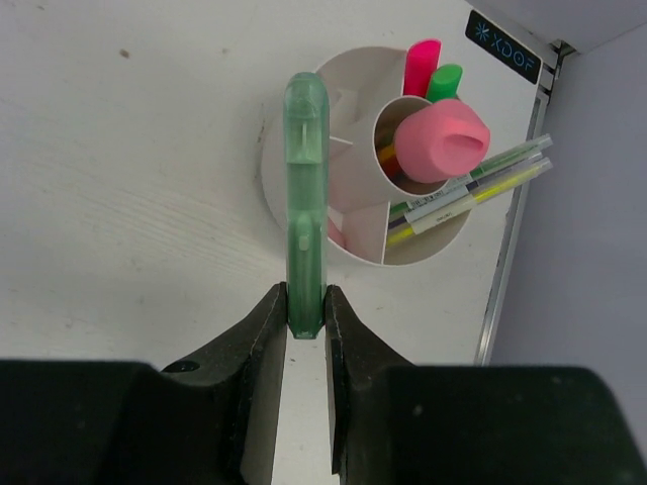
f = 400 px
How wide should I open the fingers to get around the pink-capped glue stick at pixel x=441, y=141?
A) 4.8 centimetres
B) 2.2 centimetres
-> A)
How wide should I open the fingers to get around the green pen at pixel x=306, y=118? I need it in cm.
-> 1.1 centimetres
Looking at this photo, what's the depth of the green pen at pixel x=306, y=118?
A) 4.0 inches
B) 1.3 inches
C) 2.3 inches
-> A)
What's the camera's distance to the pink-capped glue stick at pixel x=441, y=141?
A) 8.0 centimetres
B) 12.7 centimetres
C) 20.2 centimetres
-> C)
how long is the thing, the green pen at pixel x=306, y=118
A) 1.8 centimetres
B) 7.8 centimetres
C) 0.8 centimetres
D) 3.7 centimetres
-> B)
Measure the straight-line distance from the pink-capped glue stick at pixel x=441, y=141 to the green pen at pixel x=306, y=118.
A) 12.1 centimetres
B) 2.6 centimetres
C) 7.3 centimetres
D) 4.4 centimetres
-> A)
